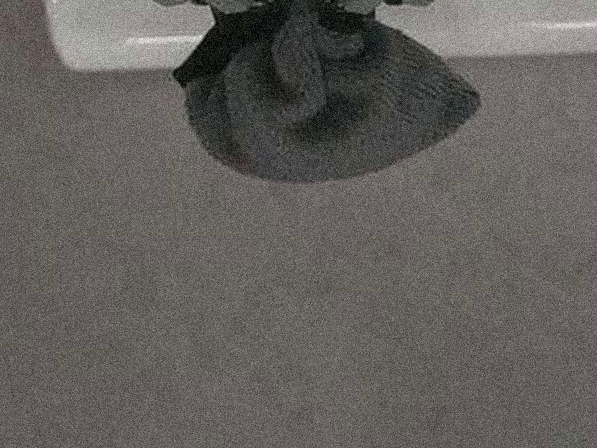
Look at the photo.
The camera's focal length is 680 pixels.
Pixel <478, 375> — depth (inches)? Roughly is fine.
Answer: Close to 10 inches.
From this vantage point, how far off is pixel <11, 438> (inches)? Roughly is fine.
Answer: About 11 inches from the camera.
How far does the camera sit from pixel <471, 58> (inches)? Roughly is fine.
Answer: The camera is 12 inches from pixel <471, 58>.
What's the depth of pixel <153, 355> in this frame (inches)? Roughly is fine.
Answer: That's 11 inches.
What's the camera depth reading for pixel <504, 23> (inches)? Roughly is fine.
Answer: Maybe 12 inches.
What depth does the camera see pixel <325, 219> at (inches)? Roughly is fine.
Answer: Looks like 11 inches.
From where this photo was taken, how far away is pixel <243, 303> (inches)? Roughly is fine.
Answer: 11 inches, roughly.
